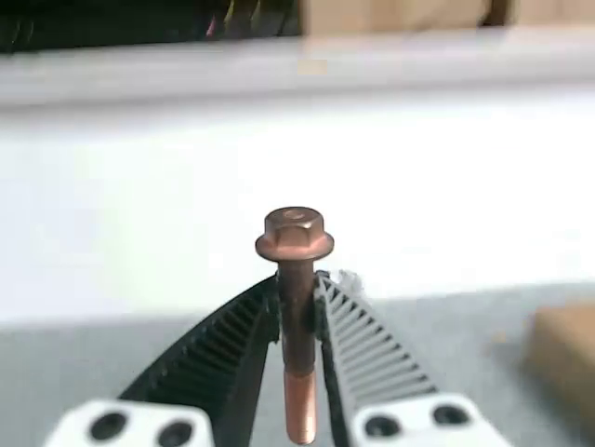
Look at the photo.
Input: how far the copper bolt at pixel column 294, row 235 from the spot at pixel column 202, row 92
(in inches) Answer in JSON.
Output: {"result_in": 14.2}
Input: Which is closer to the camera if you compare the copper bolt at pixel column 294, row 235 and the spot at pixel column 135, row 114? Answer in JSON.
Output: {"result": "copper bolt at pixel column 294, row 235"}
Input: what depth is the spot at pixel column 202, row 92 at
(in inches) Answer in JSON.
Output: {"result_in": 16.9}
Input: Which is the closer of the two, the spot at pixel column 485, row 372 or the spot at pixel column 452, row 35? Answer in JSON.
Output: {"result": "spot at pixel column 485, row 372"}
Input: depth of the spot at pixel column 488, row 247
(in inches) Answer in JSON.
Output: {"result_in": 19.9}
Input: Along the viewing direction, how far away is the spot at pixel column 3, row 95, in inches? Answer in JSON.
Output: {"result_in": 16.1}
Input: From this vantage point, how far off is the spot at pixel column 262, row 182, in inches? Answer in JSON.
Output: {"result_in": 18.1}
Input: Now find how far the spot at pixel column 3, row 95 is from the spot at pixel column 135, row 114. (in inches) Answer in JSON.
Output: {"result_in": 4.9}
